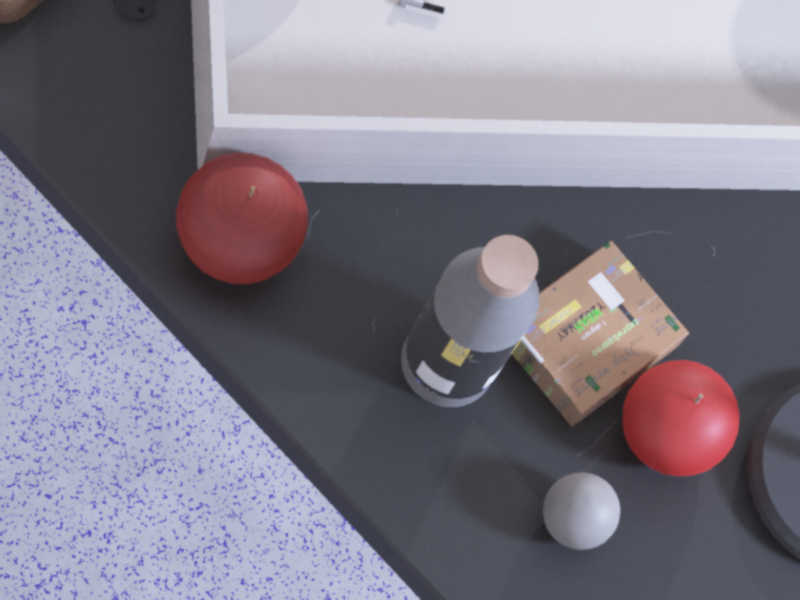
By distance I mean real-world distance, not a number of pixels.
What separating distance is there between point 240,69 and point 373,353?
18.8cm

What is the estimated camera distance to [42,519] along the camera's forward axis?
2418 millimetres

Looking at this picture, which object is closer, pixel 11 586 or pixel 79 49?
pixel 79 49

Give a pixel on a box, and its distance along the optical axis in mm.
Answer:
[596, 333], 1542 mm

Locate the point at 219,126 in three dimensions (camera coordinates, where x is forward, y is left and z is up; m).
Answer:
(1.488, 0.099, 0.096)

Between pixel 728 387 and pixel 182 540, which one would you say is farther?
pixel 182 540

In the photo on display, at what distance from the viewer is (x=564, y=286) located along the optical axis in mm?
1549

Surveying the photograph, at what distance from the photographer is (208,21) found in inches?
59.69

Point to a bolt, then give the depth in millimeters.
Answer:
(422,5), 1612 millimeters

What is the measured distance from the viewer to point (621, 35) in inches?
64.51

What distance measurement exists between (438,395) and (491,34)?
0.782ft

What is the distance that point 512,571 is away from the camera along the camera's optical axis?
1.509 meters

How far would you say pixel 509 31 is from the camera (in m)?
1.625

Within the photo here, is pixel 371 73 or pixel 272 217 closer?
pixel 272 217

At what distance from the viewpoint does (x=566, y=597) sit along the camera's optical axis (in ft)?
4.952

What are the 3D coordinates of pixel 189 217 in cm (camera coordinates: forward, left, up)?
(149.2, 11.6, 4.6)

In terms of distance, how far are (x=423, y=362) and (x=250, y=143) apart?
15.6cm

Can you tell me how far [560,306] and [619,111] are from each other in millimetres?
145

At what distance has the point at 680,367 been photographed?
59.60 inches
